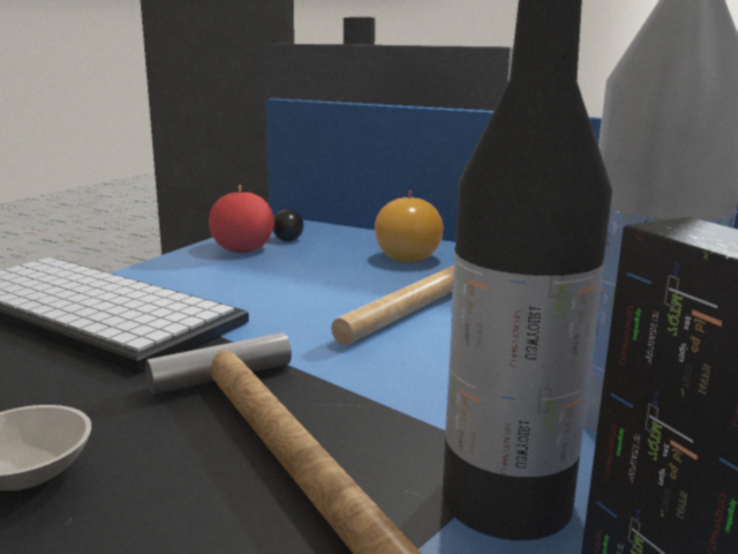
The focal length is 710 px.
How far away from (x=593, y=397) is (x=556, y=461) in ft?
0.429

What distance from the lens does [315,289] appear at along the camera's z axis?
2.505ft

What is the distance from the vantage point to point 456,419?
1.255 ft

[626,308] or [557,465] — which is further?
[557,465]

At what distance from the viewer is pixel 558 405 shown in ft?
1.172

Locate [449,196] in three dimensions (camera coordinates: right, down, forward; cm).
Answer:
(10.6, -10.6, 93.6)

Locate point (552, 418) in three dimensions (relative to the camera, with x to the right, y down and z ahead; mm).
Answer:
(93, 72, 359)

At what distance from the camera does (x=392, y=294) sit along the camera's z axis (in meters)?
0.674

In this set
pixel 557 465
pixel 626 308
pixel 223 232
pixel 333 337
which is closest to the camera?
pixel 626 308

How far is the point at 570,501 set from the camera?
389 millimetres

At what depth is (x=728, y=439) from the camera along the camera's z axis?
0.253m

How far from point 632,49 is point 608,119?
1.71 inches

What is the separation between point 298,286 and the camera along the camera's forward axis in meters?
0.770

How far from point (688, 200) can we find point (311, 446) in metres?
0.268

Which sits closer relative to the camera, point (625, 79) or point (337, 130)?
point (625, 79)

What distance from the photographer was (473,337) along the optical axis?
0.358m

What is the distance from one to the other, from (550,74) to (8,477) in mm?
357
